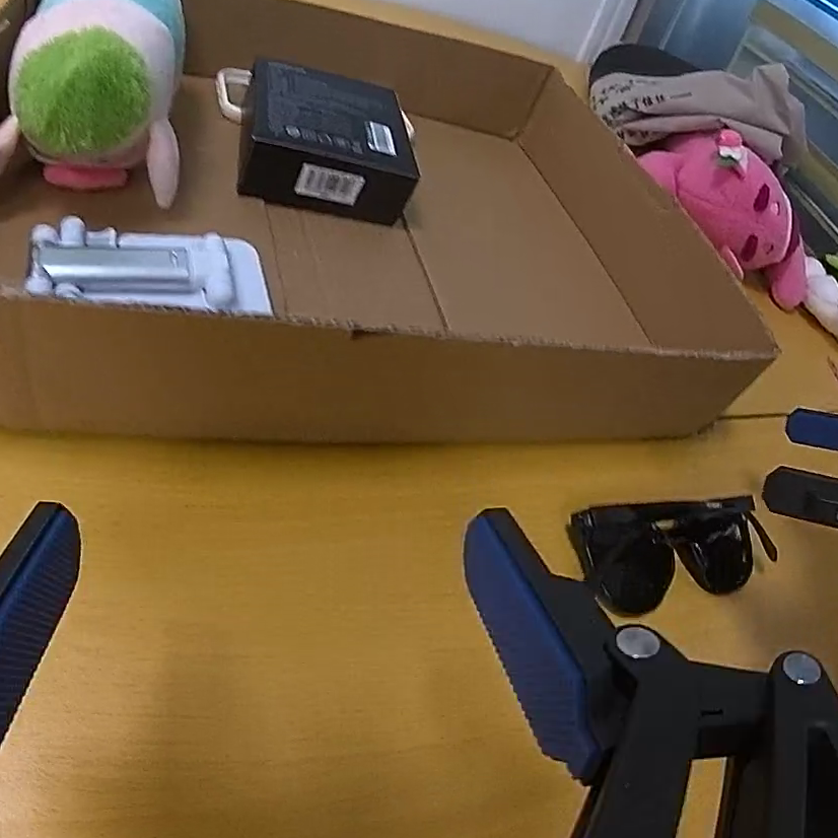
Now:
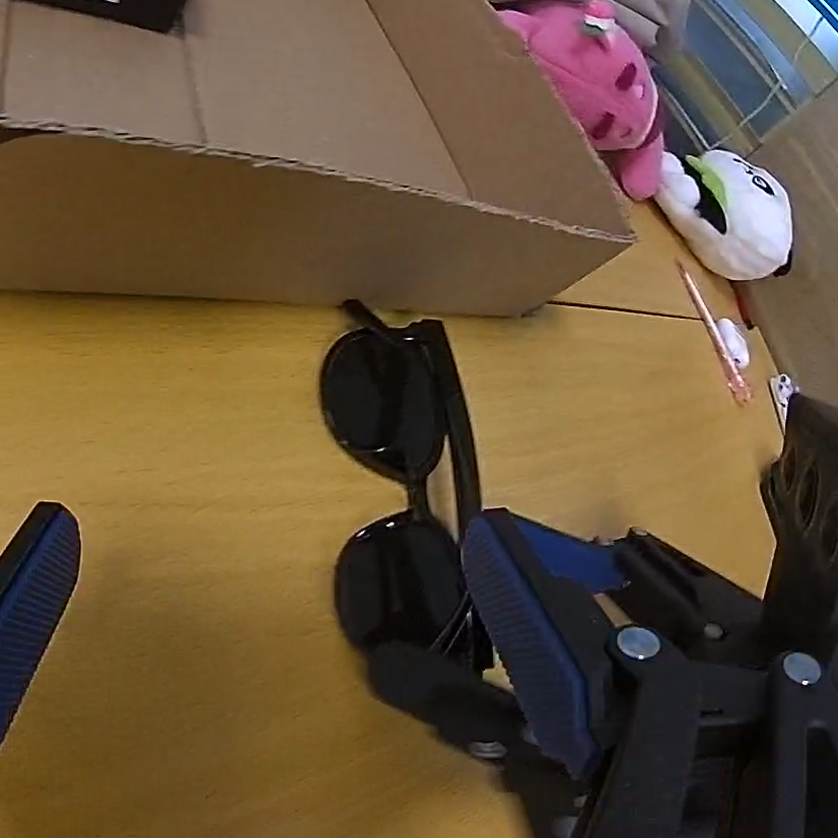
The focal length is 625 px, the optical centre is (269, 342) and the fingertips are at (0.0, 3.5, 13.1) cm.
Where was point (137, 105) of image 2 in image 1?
[387, 293]
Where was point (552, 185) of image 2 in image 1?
[712, 322]
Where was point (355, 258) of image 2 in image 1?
[572, 404]
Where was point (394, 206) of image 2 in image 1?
[602, 363]
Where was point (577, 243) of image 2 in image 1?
[735, 366]
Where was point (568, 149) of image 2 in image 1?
[720, 288]
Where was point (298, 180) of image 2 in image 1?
[538, 353]
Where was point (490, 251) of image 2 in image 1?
[670, 384]
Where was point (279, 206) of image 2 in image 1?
[526, 374]
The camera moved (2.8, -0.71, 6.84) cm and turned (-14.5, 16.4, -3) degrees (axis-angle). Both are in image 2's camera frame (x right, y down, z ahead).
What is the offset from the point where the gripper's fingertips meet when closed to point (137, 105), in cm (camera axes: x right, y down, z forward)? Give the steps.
Same point in image 1: (387, 293)
Lens distortion: too large to triangulate
Depth by eye ≈ 24.2 cm
Right of the camera ≈ -5.5 cm
Down from the camera ≈ -9.9 cm
Offset = (right, down, depth) - fingertips = (-5.5, -9.9, 24.2) - (0.0, 3.5, 13.1) = (-5.5, -13.4, 11.1) cm
Would the fingertips close on that exact spot? no
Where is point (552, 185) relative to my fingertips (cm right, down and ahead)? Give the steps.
Same point in image 1: (712, 322)
Lens distortion: too large to triangulate
Depth by eye ≈ 28.8 cm
Right of the camera ≈ 14.4 cm
Down from the camera ≈ -8.0 cm
Offset = (right, down, depth) - fingertips = (14.4, -8.0, 28.8) - (0.0, 3.5, 13.1) = (14.4, -11.5, 15.7) cm
Would the fingertips close on that exact spot? no
